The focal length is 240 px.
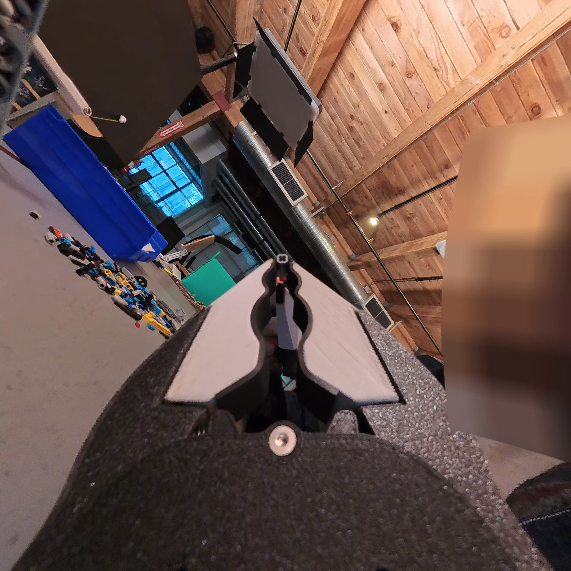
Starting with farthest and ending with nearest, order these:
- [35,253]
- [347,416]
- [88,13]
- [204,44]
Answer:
[204,44] > [88,13] > [35,253] > [347,416]

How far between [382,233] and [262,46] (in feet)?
11.853

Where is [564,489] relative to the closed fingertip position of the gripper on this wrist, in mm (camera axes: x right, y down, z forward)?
(249, 197, 61)

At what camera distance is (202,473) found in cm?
4.7

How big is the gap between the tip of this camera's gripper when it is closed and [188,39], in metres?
0.595

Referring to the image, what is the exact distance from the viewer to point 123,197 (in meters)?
0.476

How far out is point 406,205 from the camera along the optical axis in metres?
3.227

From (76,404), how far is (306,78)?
353.5 cm

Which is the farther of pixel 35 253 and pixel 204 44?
pixel 204 44

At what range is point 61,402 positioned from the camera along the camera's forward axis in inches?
5.91

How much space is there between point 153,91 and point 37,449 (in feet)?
1.897

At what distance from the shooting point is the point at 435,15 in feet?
6.234

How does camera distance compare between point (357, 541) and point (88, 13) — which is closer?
point (357, 541)

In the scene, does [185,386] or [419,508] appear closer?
[419,508]

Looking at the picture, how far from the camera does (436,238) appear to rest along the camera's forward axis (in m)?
2.975

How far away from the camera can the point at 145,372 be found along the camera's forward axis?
0.230 ft

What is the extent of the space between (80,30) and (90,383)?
43.5 centimetres

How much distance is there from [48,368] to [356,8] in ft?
11.002

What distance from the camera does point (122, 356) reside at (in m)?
0.254

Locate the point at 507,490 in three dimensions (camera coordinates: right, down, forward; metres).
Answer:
(0.228, 0.210, 0.245)

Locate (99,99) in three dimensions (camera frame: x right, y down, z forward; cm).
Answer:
(-28.9, -28.9, 37.2)

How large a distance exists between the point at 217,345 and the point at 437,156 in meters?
3.255

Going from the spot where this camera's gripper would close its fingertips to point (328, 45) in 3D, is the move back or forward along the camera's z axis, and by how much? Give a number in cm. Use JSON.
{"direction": "forward", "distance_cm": 223.2}

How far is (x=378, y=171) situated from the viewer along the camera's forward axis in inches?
125.92

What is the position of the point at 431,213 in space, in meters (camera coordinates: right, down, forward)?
(1.829, -0.910, 3.010)

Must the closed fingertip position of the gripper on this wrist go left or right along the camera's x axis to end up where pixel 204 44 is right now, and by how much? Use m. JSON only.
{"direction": "left", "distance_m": 1.319}

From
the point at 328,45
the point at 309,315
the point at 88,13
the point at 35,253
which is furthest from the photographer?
the point at 328,45
